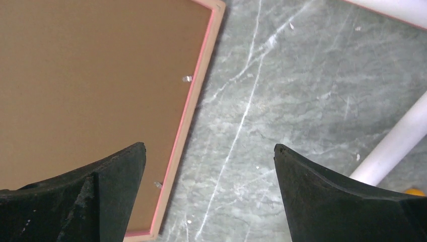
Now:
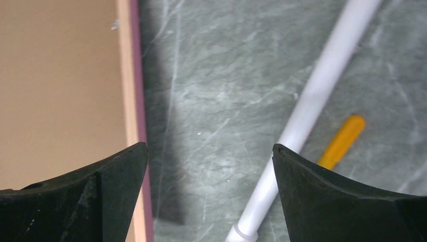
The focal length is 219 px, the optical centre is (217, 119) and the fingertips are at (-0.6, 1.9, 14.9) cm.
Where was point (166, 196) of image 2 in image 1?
[214, 214]
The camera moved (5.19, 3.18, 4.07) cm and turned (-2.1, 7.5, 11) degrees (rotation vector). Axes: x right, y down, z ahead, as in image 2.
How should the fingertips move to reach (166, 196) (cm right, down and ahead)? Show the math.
Same point in image 1: (214, 214)
Lens distortion: small
Corrected for the turn = (214, 214) rotated by (2.1, -7.5, -11) degrees = (203, 207)
Disparity in x = 203 − 166 = 37 px
Pixels from centre = 203 − 217 = -14 px
Depth = (focal length × move right − pixels from centre × move ahead) / disparity = (219 × 5.19 − (-14) × 4.07) / 37 = (1136.61 − (-56.98)) / 37 = 1193.59 / 37 = 32.3 cm
Right of the camera = (x − centre x) × depth / focal length = (166 − 217) × 32.3 / 219 = -7.5 cm
Down from the camera = (y − centre y) × depth / focal length = (196 − 119) × 32.3 / 219 = 11.4 cm
Offset = (right, down, depth) − fingertips = (-7.5, 11.4, 32.3) − (-0.6, 1.9, 14.9) = (-6.9, 9.5, 17.4) cm
Between the fingers? no
